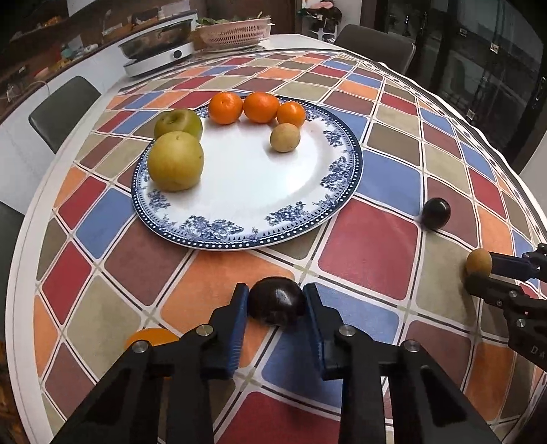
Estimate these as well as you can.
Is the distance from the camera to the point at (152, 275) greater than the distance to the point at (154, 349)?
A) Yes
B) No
A
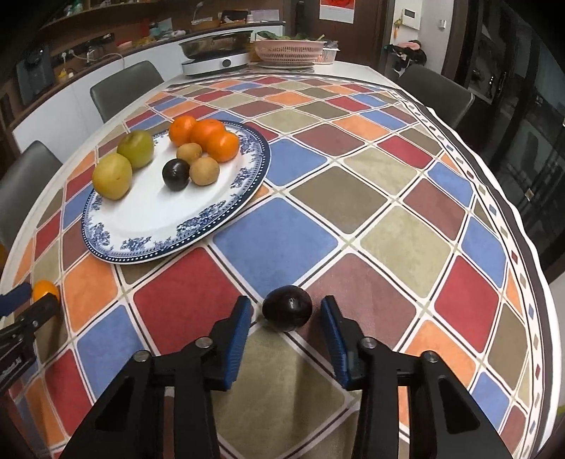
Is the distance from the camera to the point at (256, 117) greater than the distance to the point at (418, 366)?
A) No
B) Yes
B
